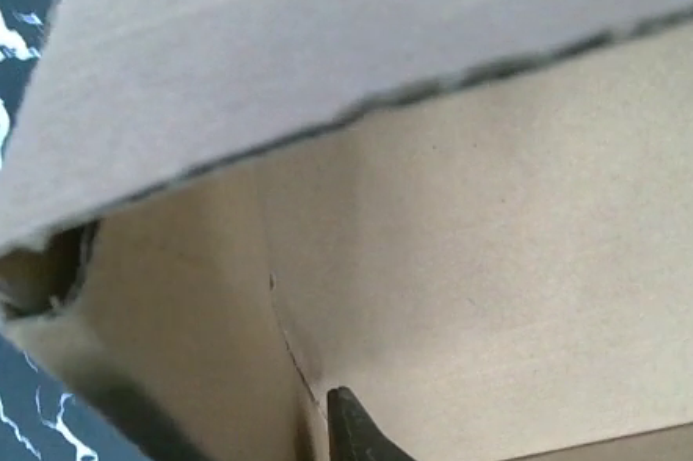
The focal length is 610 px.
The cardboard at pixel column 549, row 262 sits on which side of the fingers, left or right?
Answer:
right
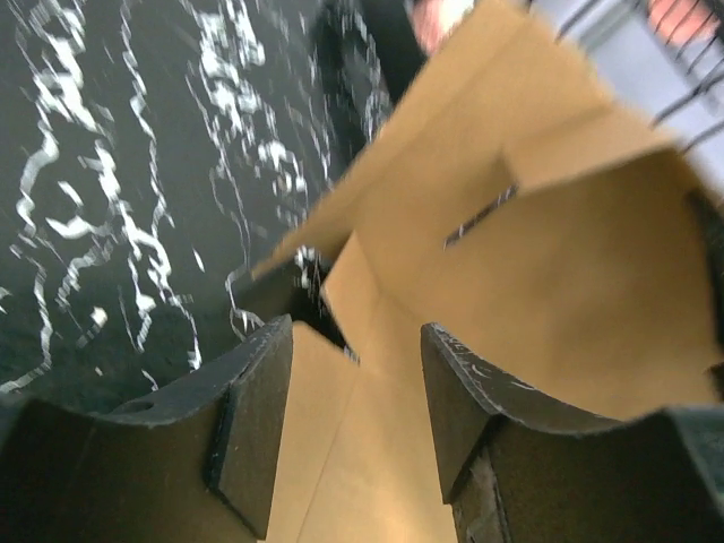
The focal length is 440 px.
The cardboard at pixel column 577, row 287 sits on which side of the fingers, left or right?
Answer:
right
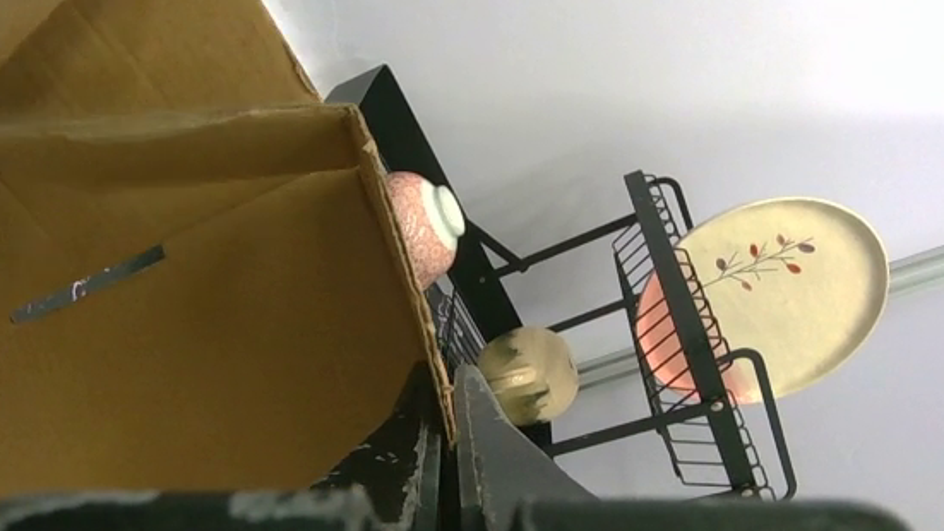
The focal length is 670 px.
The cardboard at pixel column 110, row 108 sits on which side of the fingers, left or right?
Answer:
left
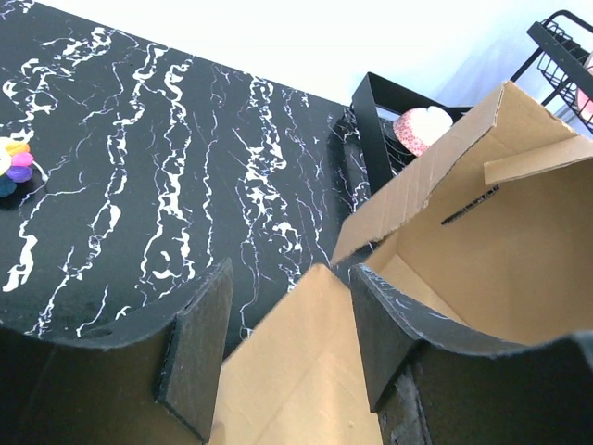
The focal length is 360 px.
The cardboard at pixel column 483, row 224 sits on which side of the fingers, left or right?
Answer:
right
